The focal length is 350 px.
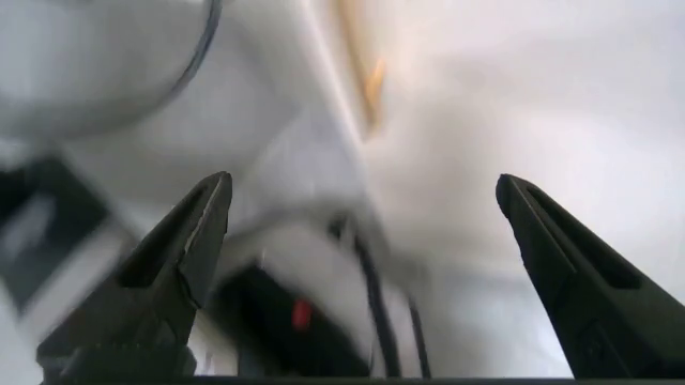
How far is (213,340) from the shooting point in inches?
22.13

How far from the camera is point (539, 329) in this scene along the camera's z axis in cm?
63.4
